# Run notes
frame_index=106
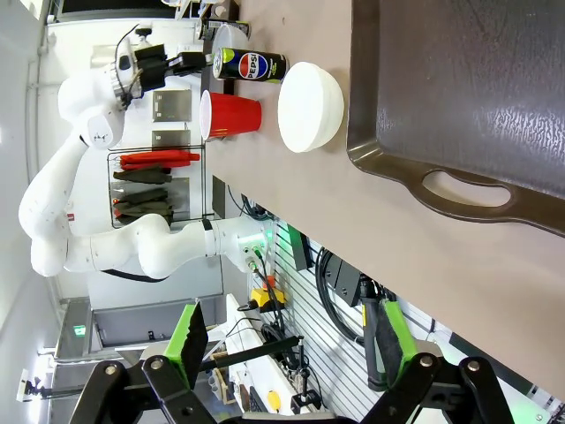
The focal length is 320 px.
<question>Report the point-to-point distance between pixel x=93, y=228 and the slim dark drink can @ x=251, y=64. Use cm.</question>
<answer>395.3</answer>
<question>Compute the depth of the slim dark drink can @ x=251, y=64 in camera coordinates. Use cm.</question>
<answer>45.7</answer>
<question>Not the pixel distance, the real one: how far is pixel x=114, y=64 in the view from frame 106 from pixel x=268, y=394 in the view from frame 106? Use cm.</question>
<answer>100.1</answer>
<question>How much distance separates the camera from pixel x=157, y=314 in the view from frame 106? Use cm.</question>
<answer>439.2</answer>
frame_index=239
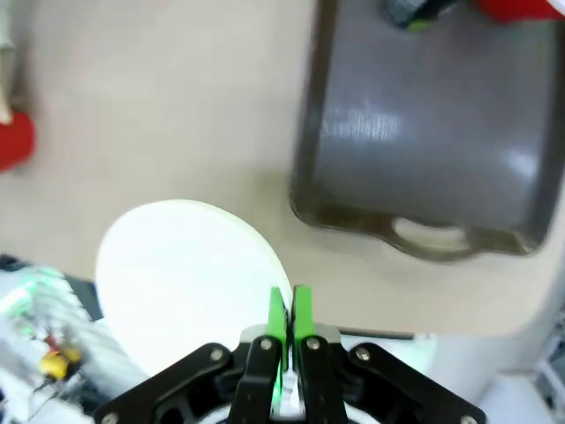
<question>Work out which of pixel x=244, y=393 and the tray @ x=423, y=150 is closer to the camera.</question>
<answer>pixel x=244, y=393</answer>
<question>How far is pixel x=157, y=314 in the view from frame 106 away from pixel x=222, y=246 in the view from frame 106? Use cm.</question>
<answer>407.3</answer>
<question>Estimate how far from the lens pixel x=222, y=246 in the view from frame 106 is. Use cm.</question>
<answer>95.6</answer>
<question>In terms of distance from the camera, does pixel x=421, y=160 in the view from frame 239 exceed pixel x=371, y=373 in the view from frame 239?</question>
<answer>Yes.</answer>
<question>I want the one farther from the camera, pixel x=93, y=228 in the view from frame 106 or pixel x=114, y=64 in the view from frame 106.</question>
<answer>pixel x=93, y=228 in the view from frame 106</answer>
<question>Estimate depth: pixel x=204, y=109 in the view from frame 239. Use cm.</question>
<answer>27.9</answer>
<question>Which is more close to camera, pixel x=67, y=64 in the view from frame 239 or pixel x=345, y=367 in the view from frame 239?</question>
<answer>pixel x=345, y=367 in the view from frame 239</answer>
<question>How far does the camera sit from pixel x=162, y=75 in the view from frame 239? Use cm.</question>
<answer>26.9</answer>
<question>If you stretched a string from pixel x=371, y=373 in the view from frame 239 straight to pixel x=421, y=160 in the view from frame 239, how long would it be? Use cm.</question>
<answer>23.6</answer>
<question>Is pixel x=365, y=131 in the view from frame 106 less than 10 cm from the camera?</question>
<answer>No.</answer>
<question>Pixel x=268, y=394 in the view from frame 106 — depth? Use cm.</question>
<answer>93.0</answer>
